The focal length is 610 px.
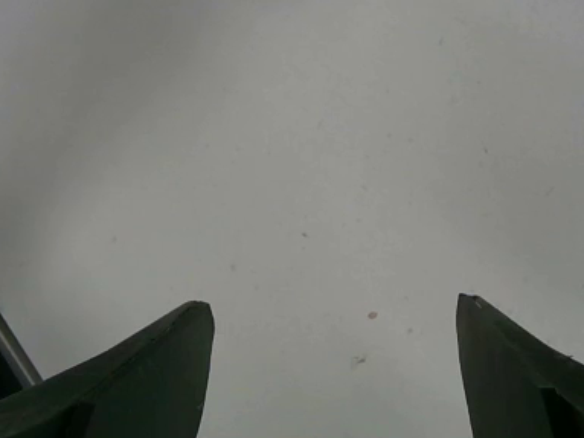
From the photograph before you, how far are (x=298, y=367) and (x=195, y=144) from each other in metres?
0.182

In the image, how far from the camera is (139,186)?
46.6 centimetres

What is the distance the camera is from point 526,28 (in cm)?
34.1

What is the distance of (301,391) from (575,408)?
0.968 ft

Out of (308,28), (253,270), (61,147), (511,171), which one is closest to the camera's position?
(511,171)

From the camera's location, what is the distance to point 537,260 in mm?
307

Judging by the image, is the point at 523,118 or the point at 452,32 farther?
the point at 452,32

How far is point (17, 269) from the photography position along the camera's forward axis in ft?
1.680

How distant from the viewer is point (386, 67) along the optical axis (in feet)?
1.257

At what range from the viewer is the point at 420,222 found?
0.346 meters

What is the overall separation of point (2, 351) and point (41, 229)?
10.0 cm

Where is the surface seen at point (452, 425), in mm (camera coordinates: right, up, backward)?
(84, -109, -308)

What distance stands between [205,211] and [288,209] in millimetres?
68

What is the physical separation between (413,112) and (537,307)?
139 mm

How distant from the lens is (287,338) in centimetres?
37.1

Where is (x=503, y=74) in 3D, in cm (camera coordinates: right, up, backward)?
(12.3, 8.4, -34.1)

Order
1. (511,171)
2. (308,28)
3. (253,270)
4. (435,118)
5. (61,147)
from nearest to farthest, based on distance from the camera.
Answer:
(511,171) < (435,118) < (253,270) < (308,28) < (61,147)

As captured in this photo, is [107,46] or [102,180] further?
[107,46]

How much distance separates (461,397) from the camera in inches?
12.18

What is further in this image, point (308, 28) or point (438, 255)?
point (308, 28)

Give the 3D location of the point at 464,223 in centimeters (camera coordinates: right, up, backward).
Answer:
(9.7, -0.3, -33.2)

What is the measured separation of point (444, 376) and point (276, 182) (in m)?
0.167

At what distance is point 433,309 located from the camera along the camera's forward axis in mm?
329
